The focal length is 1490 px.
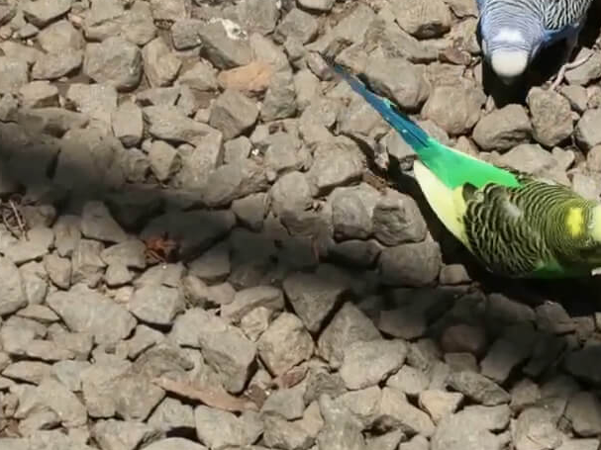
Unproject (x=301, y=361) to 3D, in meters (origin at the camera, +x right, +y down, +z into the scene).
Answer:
(0.00, 0.30, 3.22)

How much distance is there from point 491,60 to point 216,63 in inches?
27.4

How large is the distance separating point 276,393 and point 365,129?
30.1 inches

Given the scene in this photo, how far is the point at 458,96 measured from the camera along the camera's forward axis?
3.66m

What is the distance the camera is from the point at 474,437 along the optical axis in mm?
3025

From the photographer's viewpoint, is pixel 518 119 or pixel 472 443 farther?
pixel 518 119

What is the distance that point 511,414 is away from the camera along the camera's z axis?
3.11 metres

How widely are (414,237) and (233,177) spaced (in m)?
0.45

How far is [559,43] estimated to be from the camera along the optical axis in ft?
12.5

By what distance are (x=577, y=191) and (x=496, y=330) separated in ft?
1.50

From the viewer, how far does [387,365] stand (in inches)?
124

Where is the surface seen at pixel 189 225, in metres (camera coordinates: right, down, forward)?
(-0.25, 0.00, 3.40)

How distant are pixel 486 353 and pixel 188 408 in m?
0.65

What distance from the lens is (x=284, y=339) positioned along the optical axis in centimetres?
321

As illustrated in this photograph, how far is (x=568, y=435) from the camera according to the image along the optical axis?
3.08m

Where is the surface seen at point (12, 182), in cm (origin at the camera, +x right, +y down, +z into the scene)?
(-67, -10, 349)

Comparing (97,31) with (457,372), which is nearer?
(457,372)

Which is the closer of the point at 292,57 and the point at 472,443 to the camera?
the point at 472,443

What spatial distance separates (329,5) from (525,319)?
1093 mm

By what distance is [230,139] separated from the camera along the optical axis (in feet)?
11.8

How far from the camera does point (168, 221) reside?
3417 millimetres
